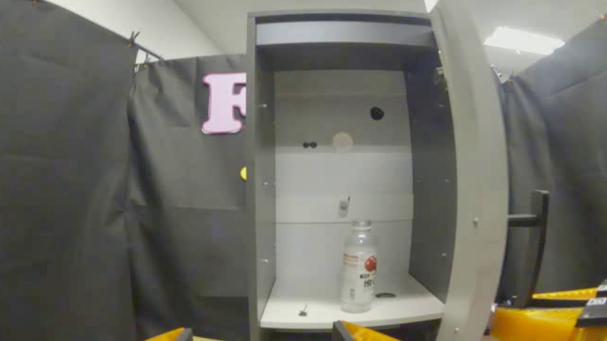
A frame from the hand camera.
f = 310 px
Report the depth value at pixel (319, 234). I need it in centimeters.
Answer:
41.9 cm.
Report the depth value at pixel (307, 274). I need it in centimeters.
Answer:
41.9 cm.
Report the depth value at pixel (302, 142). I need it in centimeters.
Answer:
41.6 cm.
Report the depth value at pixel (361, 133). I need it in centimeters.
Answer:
41.9 cm.
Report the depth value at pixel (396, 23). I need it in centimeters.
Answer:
28.8 cm.
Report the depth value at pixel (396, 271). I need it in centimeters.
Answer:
42.1 cm.
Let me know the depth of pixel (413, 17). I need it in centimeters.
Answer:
28.2 cm.
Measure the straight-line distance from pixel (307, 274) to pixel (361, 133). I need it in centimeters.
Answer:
24.4 cm.
